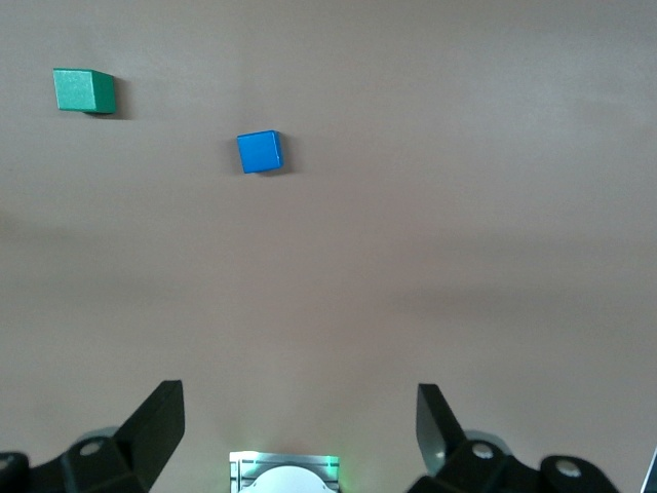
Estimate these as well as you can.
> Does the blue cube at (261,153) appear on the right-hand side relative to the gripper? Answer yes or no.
no
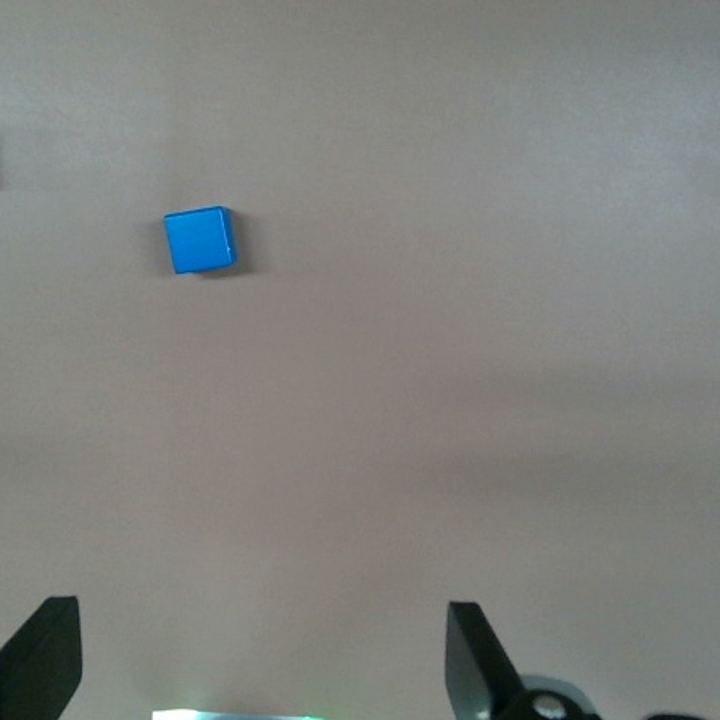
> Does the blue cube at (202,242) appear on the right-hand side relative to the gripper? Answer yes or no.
no
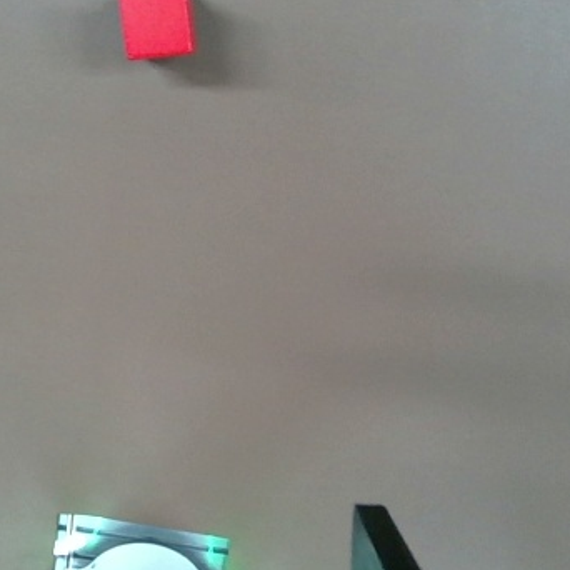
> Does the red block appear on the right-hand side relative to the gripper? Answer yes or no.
no
